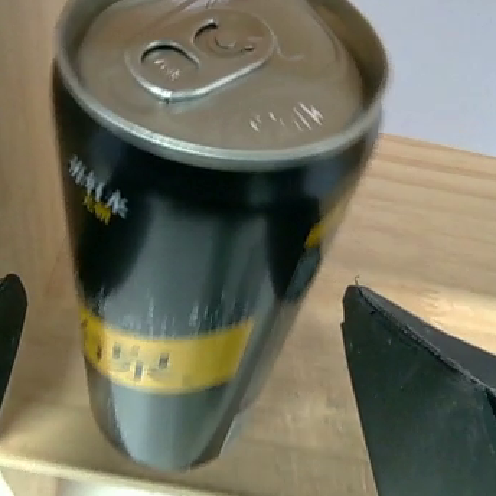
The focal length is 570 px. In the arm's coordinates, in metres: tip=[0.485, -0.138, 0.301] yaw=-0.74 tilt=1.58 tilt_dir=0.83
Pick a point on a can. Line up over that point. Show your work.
Can: at (219, 81)
Where the gripper would land: (180, 295)
Error right in the picture: about -0.004 m
Error up in the picture: about -0.010 m (measured in the arm's xy plane; from this camera angle, the point appears above the landing spot)
Picture right, in the arm's axes = (cos(yaw), sin(yaw)) = (cos(-0.74), sin(-0.74)) = (0.738, -0.674)
Picture up, in the arm's axes = (-sin(yaw), cos(yaw)) = (0.674, 0.738)
Move = error right * picture right + error up * picture up = -0.004 * (0.738, -0.674) + (-0.010) * (0.674, 0.738) = (-0.010, -0.005) m
Target = tip + move = (0.485, -0.138) + (-0.010, -0.005) = (0.475, -0.143) m
Length of the move = sqrt((-0.010)^2 + (-0.005)^2) = 0.011 m
Lined up to begin with (within 0.02 m)? 0.011 < 0.02, so yes
